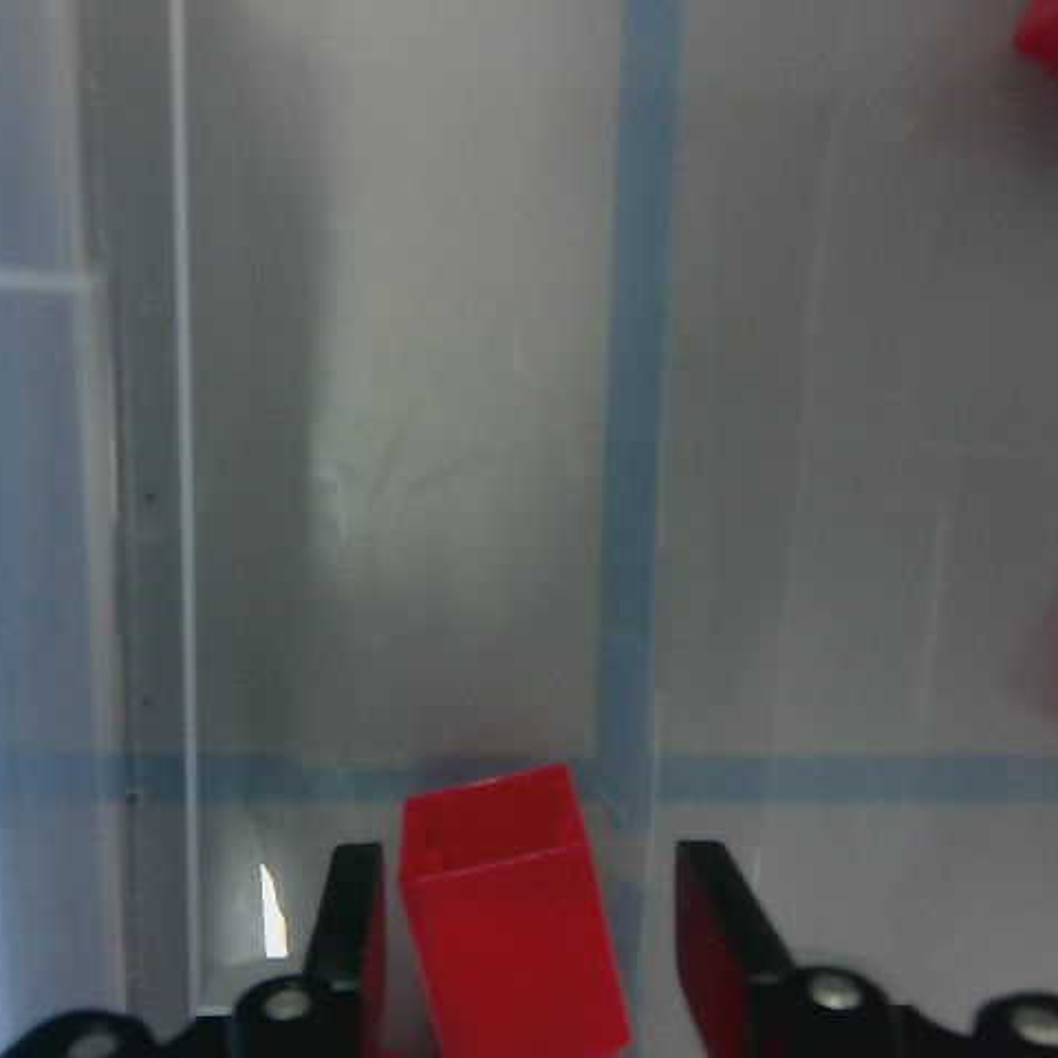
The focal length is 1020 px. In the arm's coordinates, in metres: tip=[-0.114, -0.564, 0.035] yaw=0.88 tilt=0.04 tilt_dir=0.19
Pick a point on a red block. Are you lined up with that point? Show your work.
Red block: pixel (510, 913)
Where the gripper would land: (526, 891)
Error right in the picture ≈ -0.003 m
Error up in the picture ≈ -0.004 m
Picture right, in the arm's axes = (cos(yaw), sin(yaw)) = (cos(0.88), sin(0.88)) = (0.637, 0.771)
Picture up, in the arm's axes = (-sin(yaw), cos(yaw)) = (-0.771, 0.637)
Move = error right × picture right + error up × picture up = -0.003 × (0.637, 0.771) + (-0.004) × (-0.771, 0.637) = (0.001, -0.005) m
New position = tip + move = (-0.114, -0.564) + (0.001, -0.005) = (-0.113, -0.569) m
Length of the move = √(0.001² + (-0.005)²) = 0.005 m
Lined up (within 0.02 m)? 0.005 < 0.02, so yes
